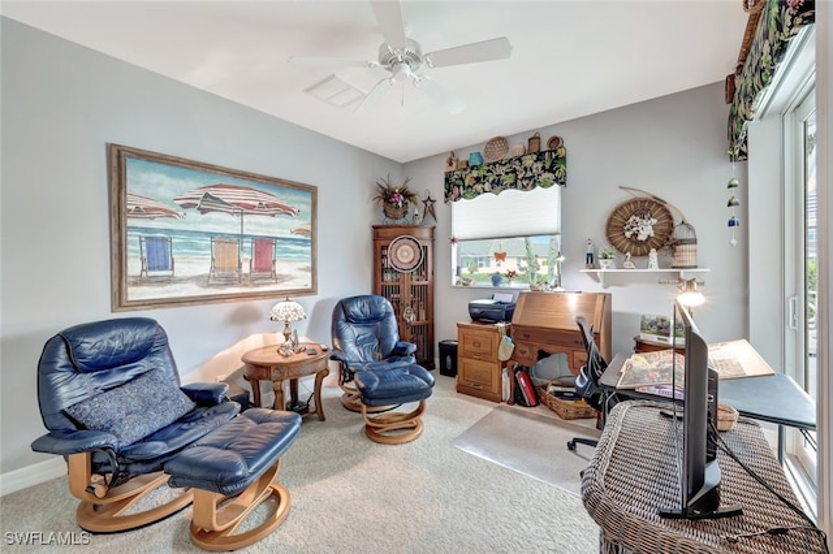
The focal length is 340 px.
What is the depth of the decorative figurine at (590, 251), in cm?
324.2
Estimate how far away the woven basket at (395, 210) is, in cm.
435.2
